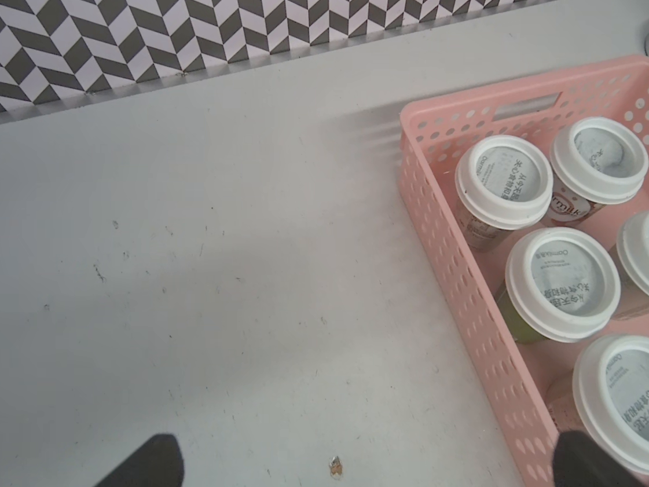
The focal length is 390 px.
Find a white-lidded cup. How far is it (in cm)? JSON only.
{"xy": [502, 175], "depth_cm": 30.1}
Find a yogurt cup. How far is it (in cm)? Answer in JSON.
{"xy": [598, 156], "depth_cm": 32.3}
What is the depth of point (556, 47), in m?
0.48
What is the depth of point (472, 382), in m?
0.30
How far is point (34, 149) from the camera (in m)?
0.37
